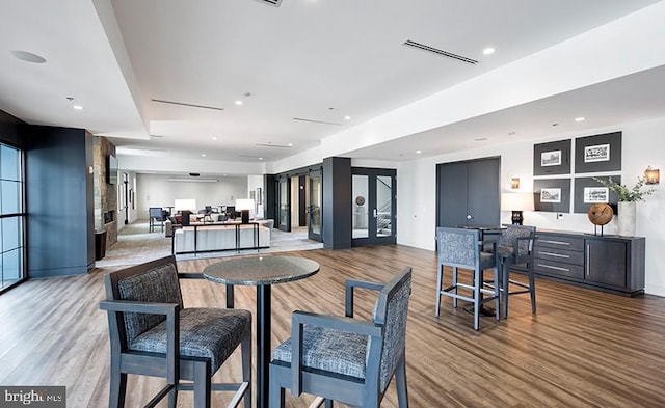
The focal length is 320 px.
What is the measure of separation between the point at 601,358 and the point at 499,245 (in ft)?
4.99

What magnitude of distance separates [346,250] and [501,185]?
12.7 ft

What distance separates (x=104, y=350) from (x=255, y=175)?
1231cm

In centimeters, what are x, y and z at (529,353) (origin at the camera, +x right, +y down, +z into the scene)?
(172, 131, 277)

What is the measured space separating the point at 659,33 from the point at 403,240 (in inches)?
279

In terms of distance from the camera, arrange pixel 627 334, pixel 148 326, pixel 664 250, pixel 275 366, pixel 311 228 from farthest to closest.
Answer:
pixel 311 228, pixel 664 250, pixel 627 334, pixel 148 326, pixel 275 366

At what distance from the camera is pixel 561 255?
5102 mm

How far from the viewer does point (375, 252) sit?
25.9 ft

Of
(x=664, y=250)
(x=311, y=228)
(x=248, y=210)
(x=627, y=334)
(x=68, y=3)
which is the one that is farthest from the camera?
(x=311, y=228)

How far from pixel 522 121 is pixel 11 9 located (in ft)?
18.0

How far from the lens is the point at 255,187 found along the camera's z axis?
49.9ft

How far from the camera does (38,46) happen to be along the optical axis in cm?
260

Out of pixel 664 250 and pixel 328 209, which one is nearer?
pixel 664 250

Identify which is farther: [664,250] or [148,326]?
[664,250]

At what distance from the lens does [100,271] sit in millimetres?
5805

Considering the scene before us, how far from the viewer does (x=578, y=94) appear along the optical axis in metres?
3.41

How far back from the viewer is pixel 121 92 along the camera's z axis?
3754 millimetres

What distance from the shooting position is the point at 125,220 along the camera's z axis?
46.6 ft

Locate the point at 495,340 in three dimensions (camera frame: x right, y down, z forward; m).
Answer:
(1.56, 1.31, 3.05)

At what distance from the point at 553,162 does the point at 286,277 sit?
5.90m

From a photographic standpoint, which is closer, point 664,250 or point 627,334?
point 627,334

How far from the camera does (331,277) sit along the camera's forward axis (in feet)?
18.0

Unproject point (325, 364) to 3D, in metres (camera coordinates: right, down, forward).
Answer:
(-0.03, 0.71, 1.40)
